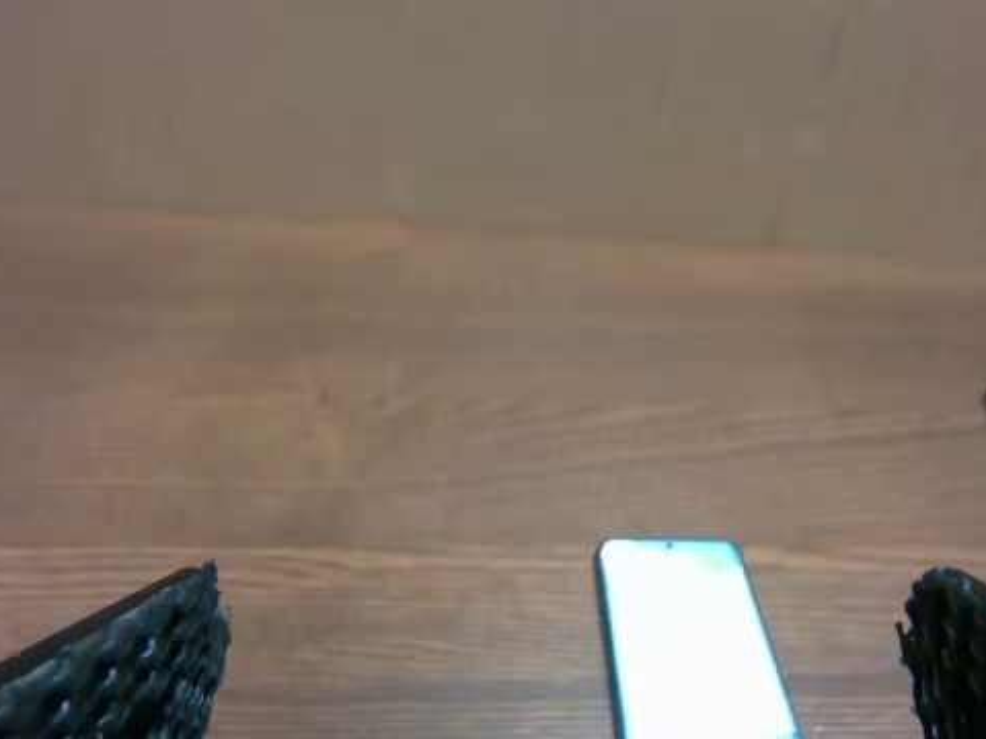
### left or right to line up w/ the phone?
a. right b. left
a. right

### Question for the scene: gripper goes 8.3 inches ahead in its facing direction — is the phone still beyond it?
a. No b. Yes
a. No

